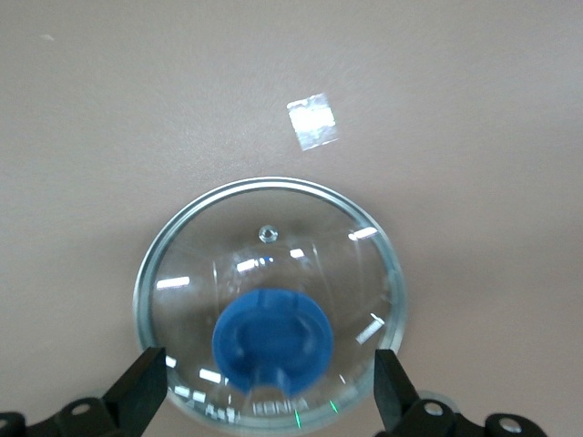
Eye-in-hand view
Judging by eye, the blue knob near (273, 341) is 18.9 centimeters from the camera.
Judging by eye, the point at (181, 209) is 21.7 centimeters from the camera.
Judging by eye, the point at (131, 89) is 20.7 centimeters from the camera.
Judging by eye, the point at (346, 424) is 24.6 centimeters from the camera.
Judging by eye, the point at (274, 417) is 23.9 centimeters from the camera.
Judging by eye, the point at (452, 84) is 22.3 centimeters from the camera.
The distance from the camera to the point at (475, 244) comes out to 23.7 centimeters.
The point at (535, 257) has a depth from the camera of 24.3 centimeters.
